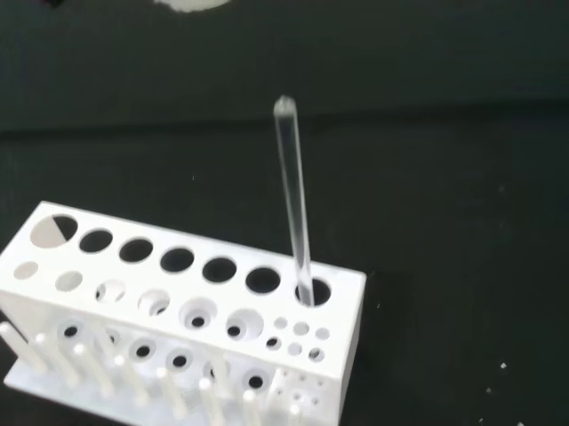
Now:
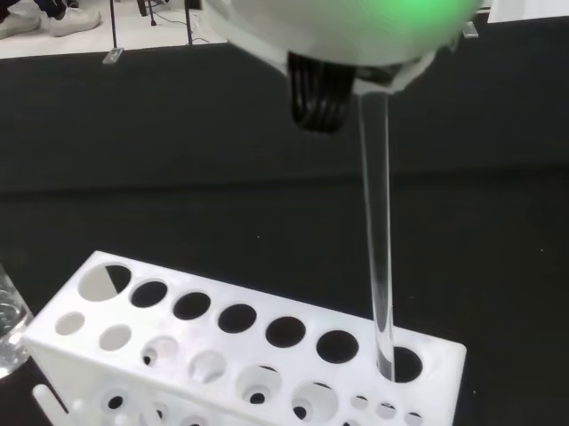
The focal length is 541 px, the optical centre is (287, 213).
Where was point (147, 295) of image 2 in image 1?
[94, 242]
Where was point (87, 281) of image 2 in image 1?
[37, 232]
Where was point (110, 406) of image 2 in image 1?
[66, 334]
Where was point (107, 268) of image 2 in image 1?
[54, 219]
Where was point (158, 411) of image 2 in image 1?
[111, 336]
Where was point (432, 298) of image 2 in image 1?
[348, 232]
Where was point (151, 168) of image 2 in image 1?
[85, 113]
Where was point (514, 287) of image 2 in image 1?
[417, 220]
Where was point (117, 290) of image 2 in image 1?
[66, 238]
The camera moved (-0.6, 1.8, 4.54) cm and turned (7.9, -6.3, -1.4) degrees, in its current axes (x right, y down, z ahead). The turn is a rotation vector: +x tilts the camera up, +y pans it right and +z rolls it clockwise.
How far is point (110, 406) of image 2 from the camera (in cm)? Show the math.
In image 1: (66, 334)
Lens distortion: small
Without the rotation = (66, 334) rotated by (-7.9, 6.3, 1.4) degrees = (122, 404)
Parallax in x = 122 - 110 = 12 px
Pixels from centre = 122 - 287 = -165 px
Depth = (focal length · move right - pixels from centre · move ahead) / parallax = (541 · (-0.6) - (-165) · 4.54) / 12 = (-324.6 - (-749.1)) / 12 = 424.5 / 12 = 35.4 cm
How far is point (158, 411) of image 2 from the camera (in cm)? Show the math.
In image 1: (111, 336)
Lens distortion: small
Without the rotation = (111, 336) rotated by (-7.9, 6.3, 1.4) degrees = (165, 409)
Parallax in x = 165 - 158 = 7 px, too small to triangulate
Depth by eye ≈ 35.4 cm
